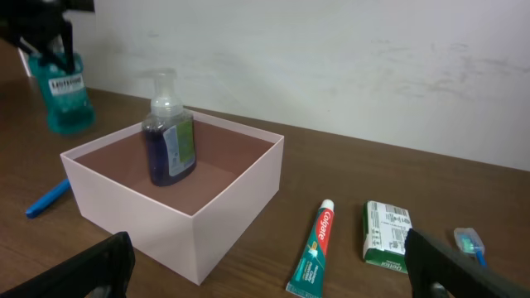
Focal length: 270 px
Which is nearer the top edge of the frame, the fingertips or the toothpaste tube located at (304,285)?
The fingertips are closer to the top edge than the toothpaste tube located at (304,285).

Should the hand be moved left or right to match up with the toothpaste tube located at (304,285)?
The answer is right.

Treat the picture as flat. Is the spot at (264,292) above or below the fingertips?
In the picture, the spot at (264,292) is below the fingertips.

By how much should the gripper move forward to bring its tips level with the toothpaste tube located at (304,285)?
11.1cm along the approach axis.

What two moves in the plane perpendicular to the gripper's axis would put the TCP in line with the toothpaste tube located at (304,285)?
It's 4.0cm to the right and 16.1cm down.

